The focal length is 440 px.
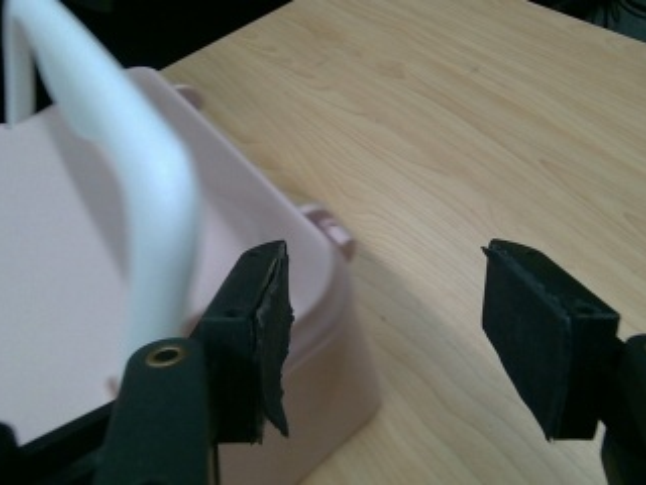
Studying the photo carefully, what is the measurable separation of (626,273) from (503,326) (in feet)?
0.78

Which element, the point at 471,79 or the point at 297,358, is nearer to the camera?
the point at 297,358

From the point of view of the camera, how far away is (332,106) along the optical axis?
1.447 feet

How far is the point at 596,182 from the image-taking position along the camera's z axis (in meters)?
0.32

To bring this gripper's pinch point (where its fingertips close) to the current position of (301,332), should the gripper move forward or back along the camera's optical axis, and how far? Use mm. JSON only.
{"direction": "forward", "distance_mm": 48}

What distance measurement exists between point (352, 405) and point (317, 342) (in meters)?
0.08

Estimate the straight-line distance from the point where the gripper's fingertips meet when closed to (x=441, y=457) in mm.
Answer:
174

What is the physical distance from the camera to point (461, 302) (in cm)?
28.6

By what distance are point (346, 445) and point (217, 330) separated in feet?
0.68

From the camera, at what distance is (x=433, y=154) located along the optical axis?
37.0 centimetres

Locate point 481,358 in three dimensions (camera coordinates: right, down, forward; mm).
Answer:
(97, 71, 261)

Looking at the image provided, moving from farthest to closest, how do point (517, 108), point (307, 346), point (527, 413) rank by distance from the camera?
point (517, 108), point (527, 413), point (307, 346)

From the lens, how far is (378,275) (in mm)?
313

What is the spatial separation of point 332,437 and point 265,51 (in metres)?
0.46

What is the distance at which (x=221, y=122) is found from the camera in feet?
1.53

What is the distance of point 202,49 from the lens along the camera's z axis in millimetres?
570

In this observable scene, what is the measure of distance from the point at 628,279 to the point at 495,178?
11.9 cm

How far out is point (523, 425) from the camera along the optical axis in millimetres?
235

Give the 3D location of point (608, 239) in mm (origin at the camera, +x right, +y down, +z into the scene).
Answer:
(195, -2, 286)

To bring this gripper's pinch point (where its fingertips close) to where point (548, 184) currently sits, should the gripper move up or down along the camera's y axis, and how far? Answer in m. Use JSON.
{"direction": "up", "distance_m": 0.050}

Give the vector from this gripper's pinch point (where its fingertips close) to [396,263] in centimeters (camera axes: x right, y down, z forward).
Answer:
(3.8, 0.9, 20.4)

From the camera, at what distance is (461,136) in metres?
0.38

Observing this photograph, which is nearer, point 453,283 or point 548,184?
point 453,283

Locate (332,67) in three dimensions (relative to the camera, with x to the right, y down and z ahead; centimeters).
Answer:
(1.1, -19.2, 48.2)

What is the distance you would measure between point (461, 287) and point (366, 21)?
0.38 metres

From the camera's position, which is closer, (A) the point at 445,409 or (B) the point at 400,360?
(A) the point at 445,409

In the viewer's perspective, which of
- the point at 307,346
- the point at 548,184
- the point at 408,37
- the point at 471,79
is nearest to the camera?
the point at 307,346
